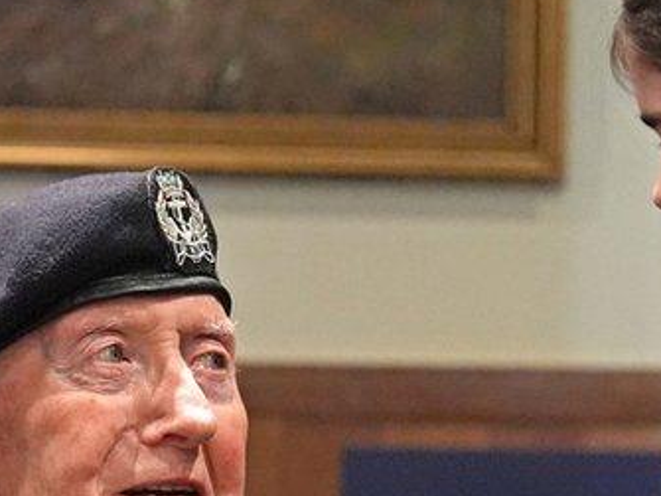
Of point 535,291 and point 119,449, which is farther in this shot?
point 535,291

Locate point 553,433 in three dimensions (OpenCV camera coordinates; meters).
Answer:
(0.46, 0.38, 9.51)

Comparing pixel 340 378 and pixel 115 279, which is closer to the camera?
pixel 115 279

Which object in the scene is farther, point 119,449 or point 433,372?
point 433,372

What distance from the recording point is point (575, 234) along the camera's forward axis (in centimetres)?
963

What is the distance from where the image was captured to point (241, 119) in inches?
375

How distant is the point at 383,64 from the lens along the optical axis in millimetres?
9629

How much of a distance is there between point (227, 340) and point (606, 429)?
4674 millimetres

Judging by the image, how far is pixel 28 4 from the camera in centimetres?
956

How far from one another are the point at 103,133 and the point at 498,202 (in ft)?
2.75

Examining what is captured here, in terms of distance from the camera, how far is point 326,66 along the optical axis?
9.61 meters

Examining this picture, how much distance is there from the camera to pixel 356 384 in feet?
31.1

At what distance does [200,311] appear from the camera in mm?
4817

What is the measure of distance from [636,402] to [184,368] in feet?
15.8

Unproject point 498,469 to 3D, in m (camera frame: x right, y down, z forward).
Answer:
(0.34, 0.45, 9.46)

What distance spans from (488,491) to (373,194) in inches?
26.3

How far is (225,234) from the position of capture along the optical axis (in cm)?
956

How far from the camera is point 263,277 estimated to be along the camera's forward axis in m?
9.57

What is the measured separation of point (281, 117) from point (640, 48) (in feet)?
18.5

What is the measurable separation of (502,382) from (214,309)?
464 cm

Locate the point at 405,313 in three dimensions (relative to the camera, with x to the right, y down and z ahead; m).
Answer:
(0.16, 0.14, 9.60)
